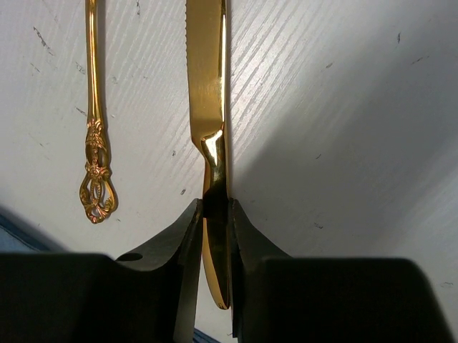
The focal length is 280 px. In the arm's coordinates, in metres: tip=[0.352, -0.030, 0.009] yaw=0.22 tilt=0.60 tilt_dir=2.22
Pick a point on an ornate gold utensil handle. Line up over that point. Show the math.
Ornate gold utensil handle: at (97, 196)
Spot straight below the gripper: (217, 206)
Offset right in the image: about -0.075 m
Offset up in the image: about -0.003 m
Image right, in the arm's axes = (cos(yaw), sin(yaw)) = (cos(0.22), sin(0.22)) = (0.976, 0.218)
Image up, in the arm's axes = (-sin(yaw), cos(yaw)) = (-0.218, 0.976)
Move = offset right * image right + offset up * image up = -0.075 * (0.976, 0.218) + (-0.003) * (-0.218, 0.976) = (-0.073, -0.019) m
Goal = tip + move = (0.352, -0.030) + (-0.073, -0.019) = (0.279, -0.049) m
Distance to move = sqrt((-0.073)^2 + (-0.019)^2) = 0.075 m
Lined up already (within 0.02 m)? 0.075 >= 0.02, so no
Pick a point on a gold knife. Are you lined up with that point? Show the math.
Gold knife: at (205, 14)
Spot straight below the gripper: (217, 206)
Offset right in the image: about -0.004 m
Offset up in the image: about 0.091 m
Image right, in the arm's axes = (cos(yaw), sin(yaw)) = (cos(0.22), sin(0.22)) = (0.976, 0.218)
Image up, in the arm's axes = (-sin(yaw), cos(yaw)) = (-0.218, 0.976)
Move = offset right * image right + offset up * image up = -0.004 * (0.976, 0.218) + 0.091 * (-0.218, 0.976) = (-0.024, 0.088) m
Goal = tip + move = (0.352, -0.030) + (-0.024, 0.088) = (0.328, 0.058) m
Distance to move = sqrt((-0.024)^2 + 0.088^2) = 0.091 m
Lined up (within 0.02 m)? 0.091 >= 0.02, so no
